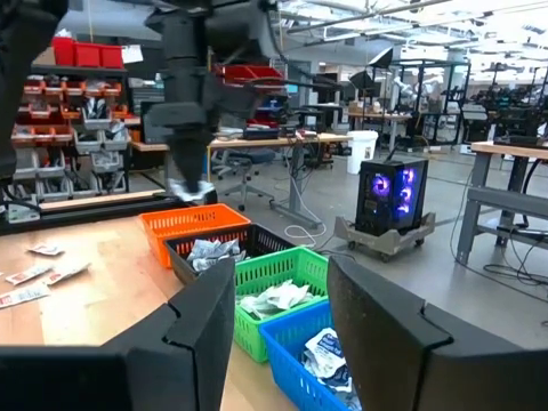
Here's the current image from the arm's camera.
Question: What's the range from the camera to pixel x=306, y=39?
Answer: Around 16.0 feet.

Question: Depth check: which is nearer the camera, pixel x=244, y=139 or pixel x=55, y=262?
Answer: Pixel x=55, y=262.

Question: Tell me whether pixel x=517, y=211 is closer to the camera than pixel x=291, y=212.
Answer: Yes.

Question: Find the depth of pixel x=22, y=164.
Answer: Around 6.1 feet.

